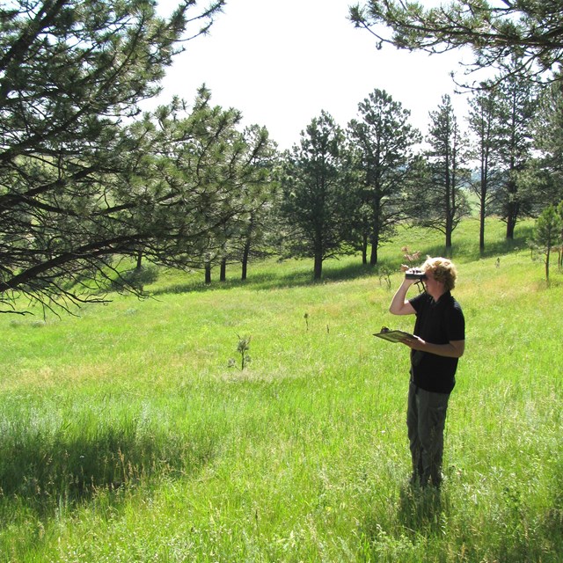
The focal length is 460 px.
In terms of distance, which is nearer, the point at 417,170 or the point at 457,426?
the point at 457,426

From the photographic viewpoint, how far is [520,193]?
30703 millimetres

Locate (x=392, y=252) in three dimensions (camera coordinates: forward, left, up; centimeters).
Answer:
(4238, -1029, 264)

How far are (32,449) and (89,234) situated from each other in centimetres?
247

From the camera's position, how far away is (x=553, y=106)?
19.6 m

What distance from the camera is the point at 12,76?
14.0 feet

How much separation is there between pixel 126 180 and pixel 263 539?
3794mm

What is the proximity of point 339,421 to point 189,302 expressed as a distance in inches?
876

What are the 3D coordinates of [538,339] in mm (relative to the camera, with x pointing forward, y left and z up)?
(9430, -5295, -1204)

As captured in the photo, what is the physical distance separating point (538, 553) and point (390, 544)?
859 millimetres

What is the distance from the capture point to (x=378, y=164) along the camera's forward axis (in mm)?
36469

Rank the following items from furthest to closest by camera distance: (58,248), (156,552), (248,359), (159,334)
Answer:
(159,334) > (248,359) > (58,248) > (156,552)

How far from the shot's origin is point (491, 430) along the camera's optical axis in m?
4.65

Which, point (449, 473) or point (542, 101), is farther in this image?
point (542, 101)

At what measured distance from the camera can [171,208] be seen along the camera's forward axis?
17.0 feet

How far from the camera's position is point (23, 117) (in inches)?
178

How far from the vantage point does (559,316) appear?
1169 cm

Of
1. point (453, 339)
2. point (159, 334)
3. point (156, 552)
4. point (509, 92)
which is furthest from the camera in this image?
point (509, 92)

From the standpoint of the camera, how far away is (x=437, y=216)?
40062 mm

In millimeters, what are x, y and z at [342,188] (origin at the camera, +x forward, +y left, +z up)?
(33750, -4503, 6835)

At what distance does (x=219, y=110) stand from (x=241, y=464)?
3991 millimetres

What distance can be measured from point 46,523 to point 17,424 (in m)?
2.76

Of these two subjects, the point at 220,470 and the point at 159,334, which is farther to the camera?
the point at 159,334
